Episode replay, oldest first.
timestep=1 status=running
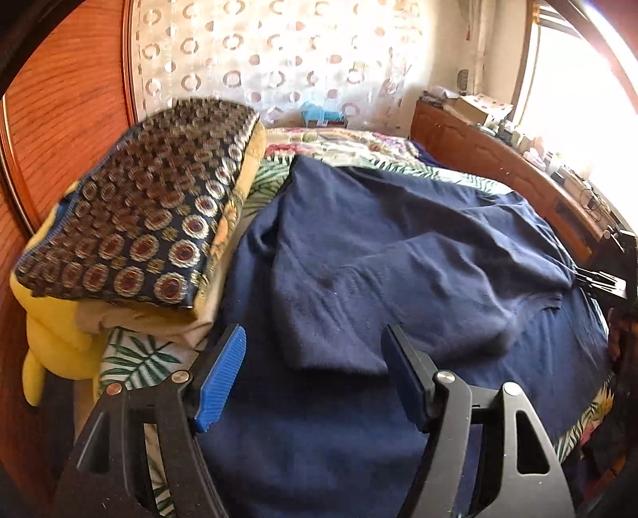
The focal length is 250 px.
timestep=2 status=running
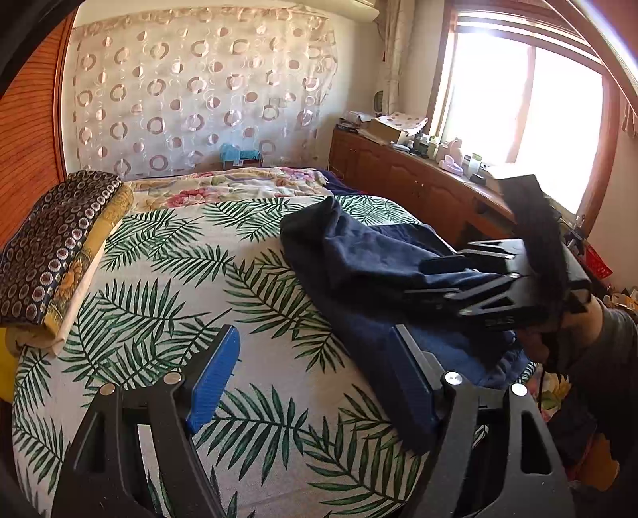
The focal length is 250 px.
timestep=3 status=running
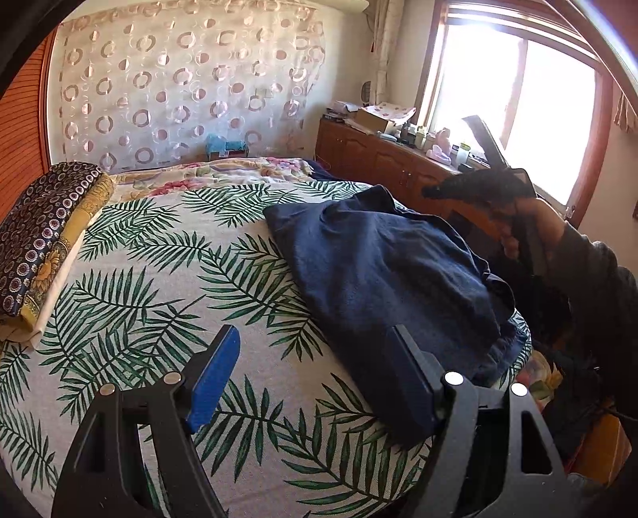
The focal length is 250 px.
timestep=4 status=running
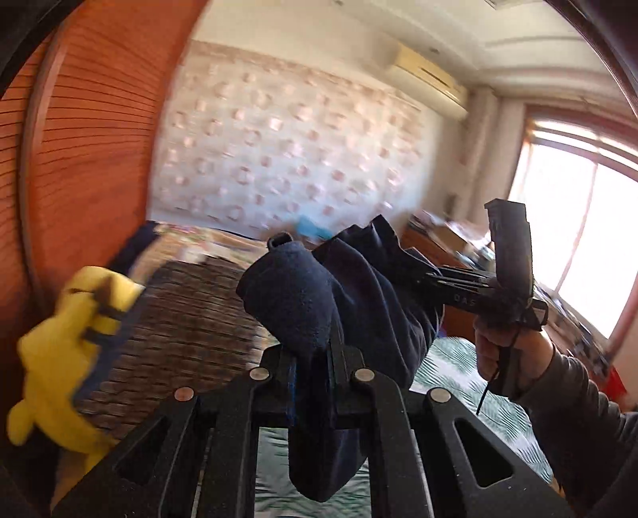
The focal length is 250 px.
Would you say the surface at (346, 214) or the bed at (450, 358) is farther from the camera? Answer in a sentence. That's the surface at (346, 214).
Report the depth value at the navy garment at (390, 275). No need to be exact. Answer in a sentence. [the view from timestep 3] Its depth is about 0.26m.
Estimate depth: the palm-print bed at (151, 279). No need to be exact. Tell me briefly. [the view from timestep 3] Close to 0.22m.
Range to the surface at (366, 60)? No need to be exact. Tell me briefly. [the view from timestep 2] Depth: 1.61m.
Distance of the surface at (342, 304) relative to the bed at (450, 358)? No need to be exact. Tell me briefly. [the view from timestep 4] Around 0.45m, point to point.
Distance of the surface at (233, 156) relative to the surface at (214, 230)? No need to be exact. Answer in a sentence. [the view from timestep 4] It comes to 0.78m.
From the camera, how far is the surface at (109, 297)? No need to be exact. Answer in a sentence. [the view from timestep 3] I'd say 0.19m.
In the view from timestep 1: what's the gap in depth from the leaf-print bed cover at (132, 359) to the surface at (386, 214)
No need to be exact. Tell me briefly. Around 0.11m deeper.
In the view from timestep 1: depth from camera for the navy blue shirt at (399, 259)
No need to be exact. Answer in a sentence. The camera is 0.18m from the navy blue shirt at (399, 259).
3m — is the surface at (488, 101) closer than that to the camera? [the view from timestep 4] Yes.
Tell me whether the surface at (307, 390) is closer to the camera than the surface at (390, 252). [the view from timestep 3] Yes.
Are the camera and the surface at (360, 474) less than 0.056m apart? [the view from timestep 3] No.
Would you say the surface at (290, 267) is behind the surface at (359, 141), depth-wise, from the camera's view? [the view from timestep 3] No.
